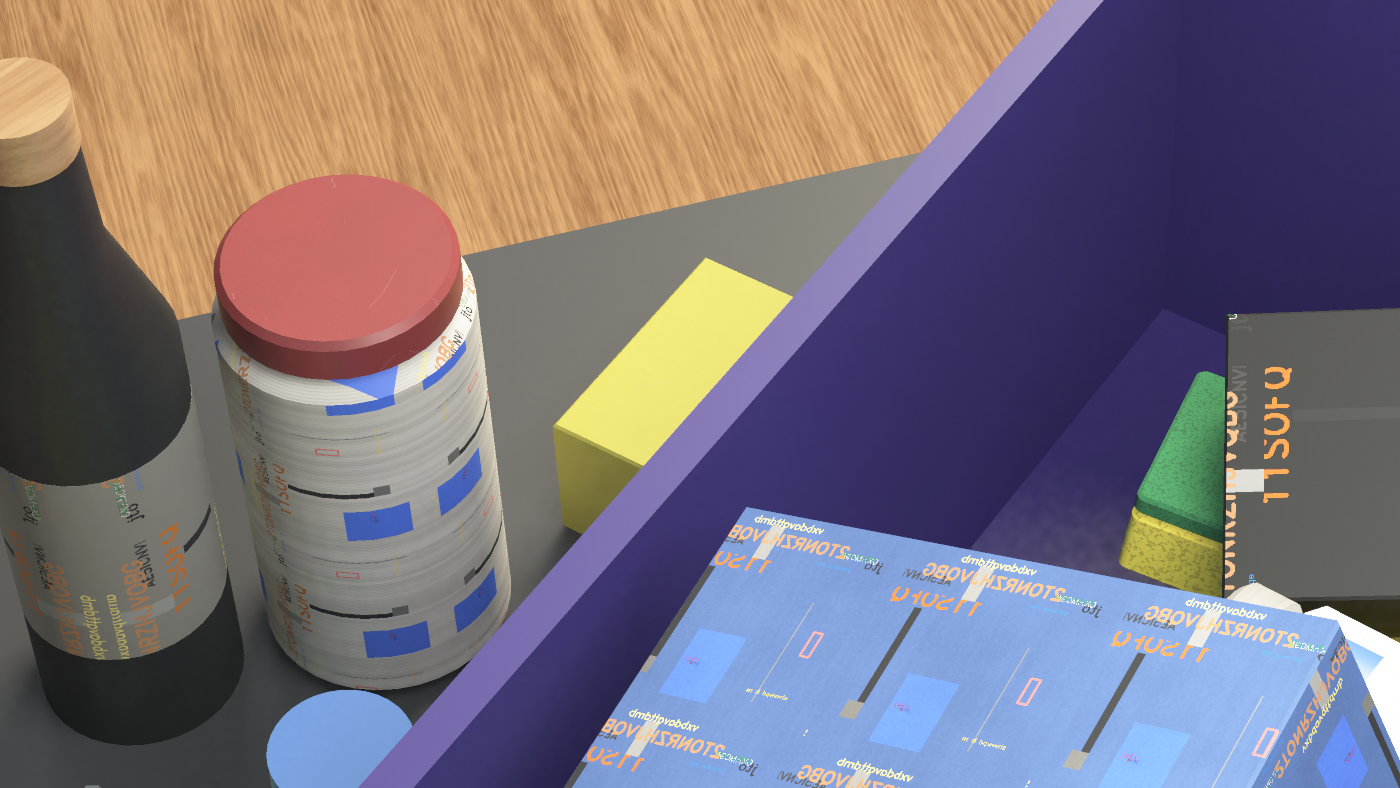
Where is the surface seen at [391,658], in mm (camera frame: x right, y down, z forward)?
(-89, 76, 1171)

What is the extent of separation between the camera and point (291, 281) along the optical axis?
1.094m

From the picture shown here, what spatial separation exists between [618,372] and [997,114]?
0.549ft

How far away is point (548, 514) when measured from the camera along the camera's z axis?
1.232 metres

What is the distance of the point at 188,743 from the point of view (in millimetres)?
1179

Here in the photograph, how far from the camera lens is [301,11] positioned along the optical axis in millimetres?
2286

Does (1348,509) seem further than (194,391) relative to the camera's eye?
No

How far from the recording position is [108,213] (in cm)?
218.4

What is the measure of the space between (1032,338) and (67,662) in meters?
0.294

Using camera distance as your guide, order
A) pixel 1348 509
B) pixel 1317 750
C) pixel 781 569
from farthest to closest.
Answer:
1. pixel 1348 509
2. pixel 781 569
3. pixel 1317 750

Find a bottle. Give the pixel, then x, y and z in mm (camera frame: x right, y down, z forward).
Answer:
[100,451], at (-161, 15, 1087)

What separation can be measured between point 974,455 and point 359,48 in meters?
1.133

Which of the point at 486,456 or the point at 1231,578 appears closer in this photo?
the point at 1231,578

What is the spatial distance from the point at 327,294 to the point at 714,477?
0.130 meters

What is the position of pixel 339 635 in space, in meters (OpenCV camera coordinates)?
(-0.104, 0.069, 1.165)

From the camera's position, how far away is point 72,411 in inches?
42.34

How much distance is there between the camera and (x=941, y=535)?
1187mm

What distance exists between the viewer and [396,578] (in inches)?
45.12
